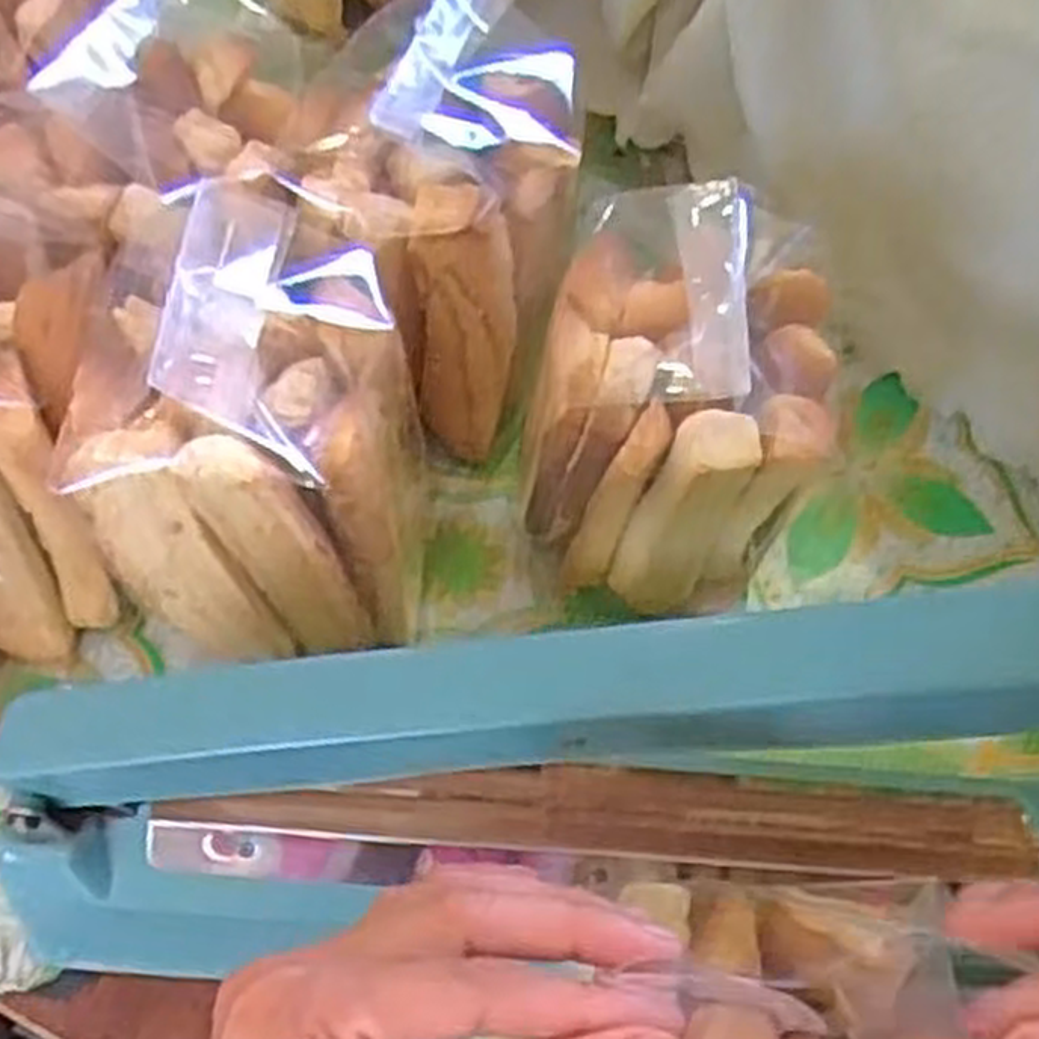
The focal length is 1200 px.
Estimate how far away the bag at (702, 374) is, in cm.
49.7
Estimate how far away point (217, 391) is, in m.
0.413
